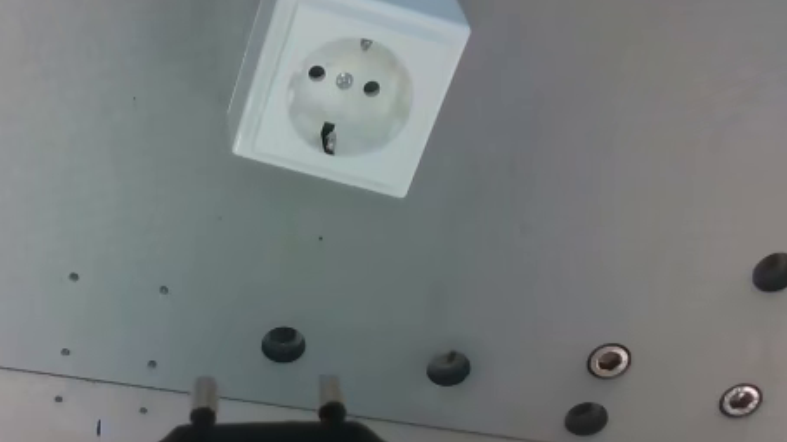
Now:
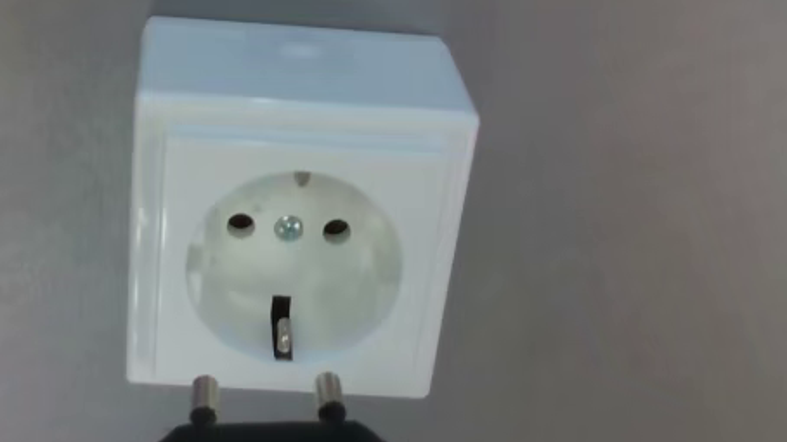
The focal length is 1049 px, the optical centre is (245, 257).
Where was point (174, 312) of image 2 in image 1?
[274, 111]
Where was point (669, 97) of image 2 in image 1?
[577, 57]
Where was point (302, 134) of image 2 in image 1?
[373, 18]
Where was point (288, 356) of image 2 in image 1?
[332, 152]
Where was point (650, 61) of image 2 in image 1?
[570, 32]
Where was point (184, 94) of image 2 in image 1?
out of view
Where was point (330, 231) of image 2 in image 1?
[367, 88]
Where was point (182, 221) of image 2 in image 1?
[294, 55]
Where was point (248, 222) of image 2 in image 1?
[321, 73]
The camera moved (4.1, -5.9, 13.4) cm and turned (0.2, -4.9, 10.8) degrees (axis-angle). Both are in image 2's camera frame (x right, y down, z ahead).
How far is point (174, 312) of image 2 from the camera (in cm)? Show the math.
Same point in image 1: (274, 111)
Lens distortion: small
With the camera's turn undone = (274, 111) rotated by (-0.2, 4.9, -10.8) degrees = (336, 103)
Shift in y = 103 - 312 = -209 px
Pixels from centre = 103 - 257 = -154 px
Depth = (focal length × move down - pixels from centre × move ahead) / shift = (1049 × (-5.9) - (-154) × 13.4) / (-209) = (-6189.1 - (-2063.6)) / (-209) = -4125.5 / (-209) = 19.7 cm
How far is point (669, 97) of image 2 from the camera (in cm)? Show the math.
Same point in image 1: (577, 57)
Lens distortion: small
With the camera's turn undone = (577, 57) rotated by (-0.2, 4.9, -10.8) degrees = (633, -14)
Shift in y = -14 - 97 = -111 px
Pixels from centre = -14 - 257 = -271 px
Depth = (focal length × move down - pixels from centre × move ahead) / shift = (1049 × (-5.9) - (-271) × 13.4) / (-111) = (-6189.1 - (-3631.4)) / (-111) = -2557.7 / (-111) = 23.0 cm
